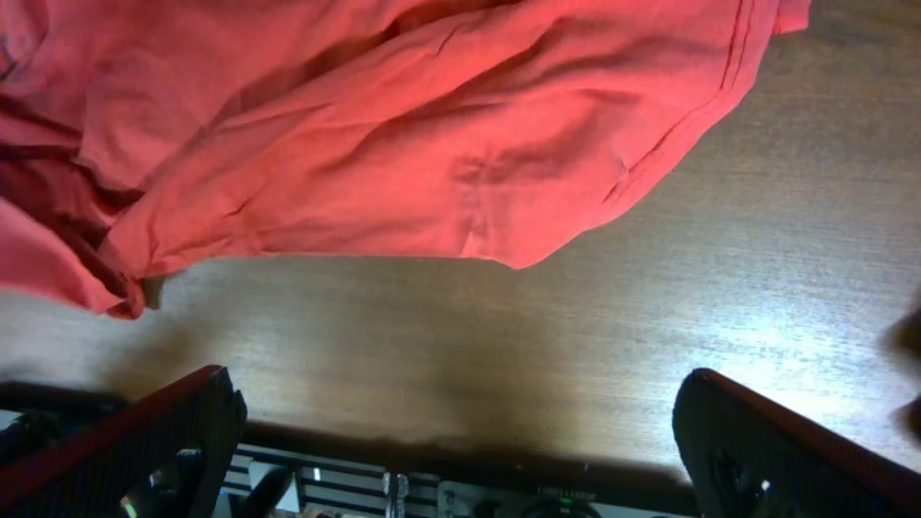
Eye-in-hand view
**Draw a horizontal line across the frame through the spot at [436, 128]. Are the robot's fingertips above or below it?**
below

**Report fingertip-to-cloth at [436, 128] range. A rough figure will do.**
22 cm

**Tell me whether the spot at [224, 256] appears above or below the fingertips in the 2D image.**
above

